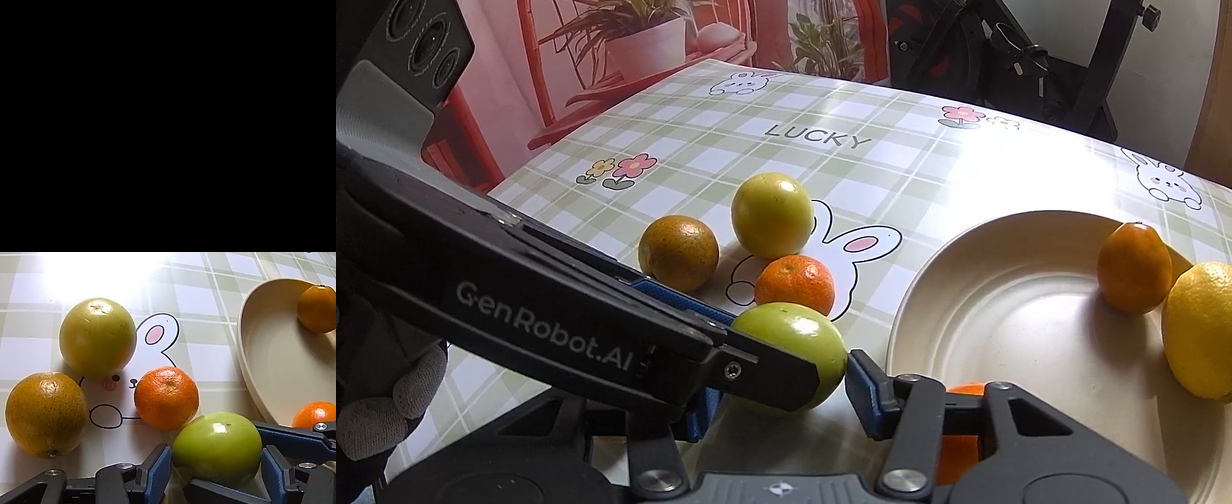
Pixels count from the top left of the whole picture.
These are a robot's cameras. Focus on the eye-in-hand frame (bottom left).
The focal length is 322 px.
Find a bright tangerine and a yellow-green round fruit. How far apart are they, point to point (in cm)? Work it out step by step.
Bright tangerine: pixel (167, 398), depth ~ 16.7 cm
Yellow-green round fruit: pixel (97, 337), depth ~ 15.8 cm
Difference in the image plane ~ 4.8 cm
Depth difference = 16.7 - 15.8 = 0.9 cm
Distance = sqrt(difference in the image plane**2 + depth difference**2) = sqrt(4.8**2 + 0.9**2) = 4.9 cm
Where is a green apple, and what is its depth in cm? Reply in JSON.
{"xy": [217, 447], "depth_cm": 13.9}
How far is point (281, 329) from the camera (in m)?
0.270
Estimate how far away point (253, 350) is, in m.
0.238
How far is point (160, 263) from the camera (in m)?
0.264
